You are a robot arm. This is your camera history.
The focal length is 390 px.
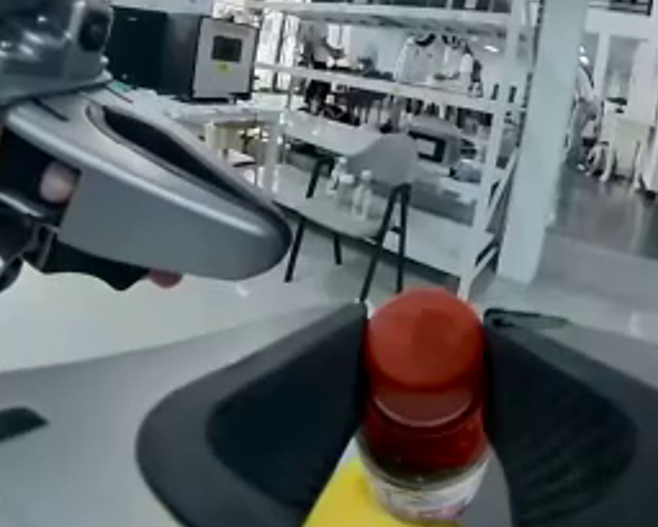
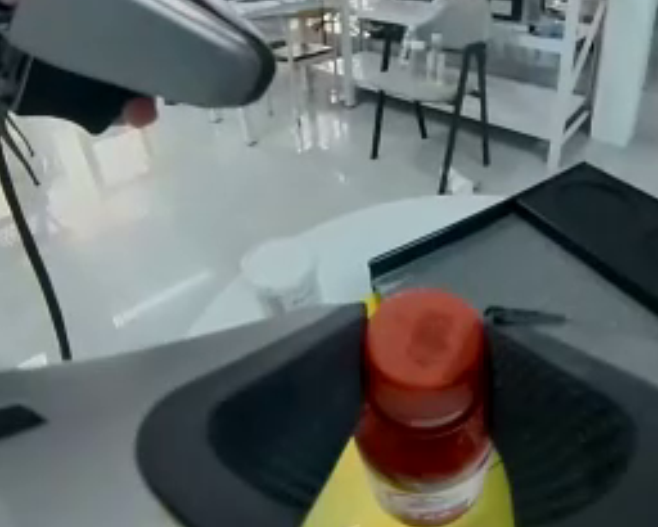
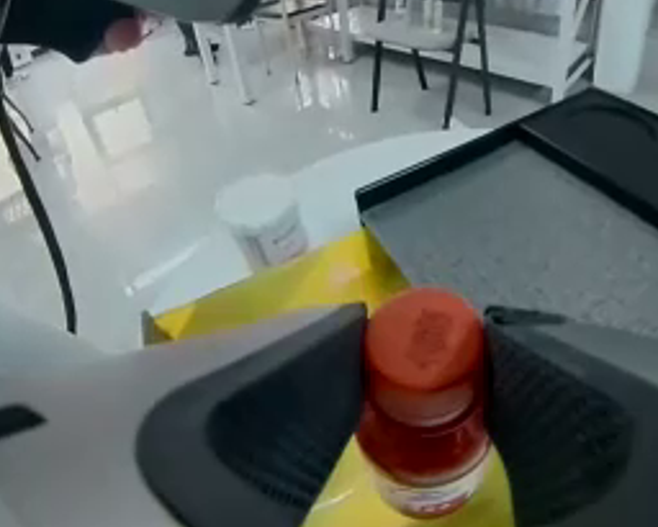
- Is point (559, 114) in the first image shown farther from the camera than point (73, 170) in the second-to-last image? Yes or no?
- No.
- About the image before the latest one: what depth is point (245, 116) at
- About 2.25 metres.
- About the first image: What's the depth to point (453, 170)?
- About 1.81 metres.
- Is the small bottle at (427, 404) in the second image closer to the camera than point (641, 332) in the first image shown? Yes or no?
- Yes.
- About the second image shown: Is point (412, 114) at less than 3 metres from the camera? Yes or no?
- Yes.
